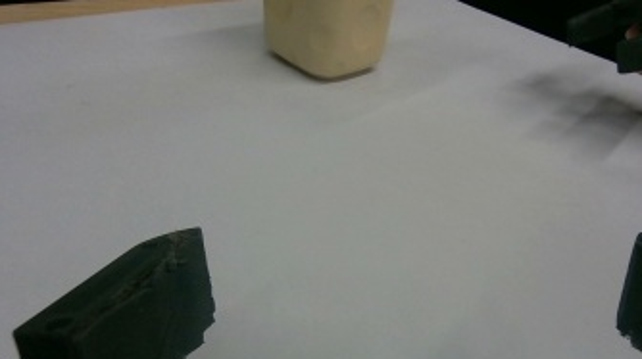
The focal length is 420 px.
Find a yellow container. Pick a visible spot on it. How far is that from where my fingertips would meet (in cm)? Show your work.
Where the fingertips would meet: pixel (410, 258), depth ≈ 11.4 cm
Yellow container: pixel (325, 33), depth ≈ 30.3 cm
Ahead = object depth − fingertip depth = 30.3 − 11.4 = 18.9 cm
Right of the fingertips ≈ -4.6 cm
Down from the fingertips ≈ -15.2 cm
Straight-line distance = √(ahead² + right² + down²) = √(18.9² + (-4.6)² + (-15.2)²) = 24.7 cm
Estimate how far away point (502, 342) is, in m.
0.182
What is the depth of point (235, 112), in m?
0.277
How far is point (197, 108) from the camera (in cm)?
27.2
